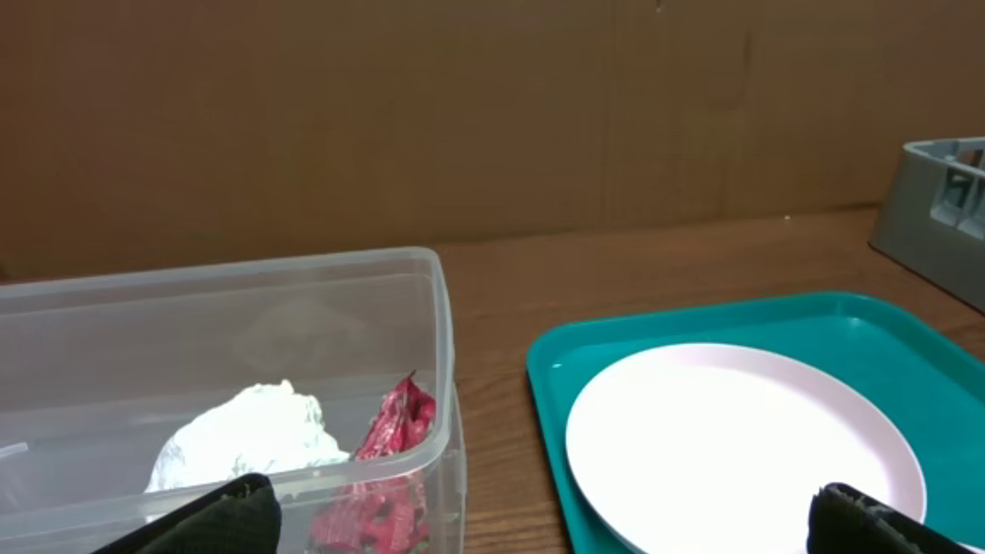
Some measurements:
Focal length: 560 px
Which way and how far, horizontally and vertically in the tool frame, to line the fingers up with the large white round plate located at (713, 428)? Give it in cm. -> right by 10.3 centimetres and down by 14.3 centimetres
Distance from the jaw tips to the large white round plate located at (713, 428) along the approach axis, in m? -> 0.203 metres
